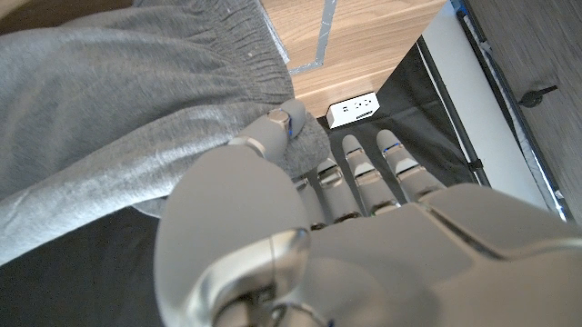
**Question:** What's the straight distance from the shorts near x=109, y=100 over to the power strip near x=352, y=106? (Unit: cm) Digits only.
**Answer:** 55.1

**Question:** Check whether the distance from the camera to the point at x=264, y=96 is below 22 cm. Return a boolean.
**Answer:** True

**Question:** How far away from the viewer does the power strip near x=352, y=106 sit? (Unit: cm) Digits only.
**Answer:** 57.9

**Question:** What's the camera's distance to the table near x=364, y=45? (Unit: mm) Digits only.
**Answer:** 380

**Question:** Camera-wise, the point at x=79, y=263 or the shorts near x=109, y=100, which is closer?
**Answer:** shorts near x=109, y=100

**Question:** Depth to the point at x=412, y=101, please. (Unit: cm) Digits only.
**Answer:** 62.3

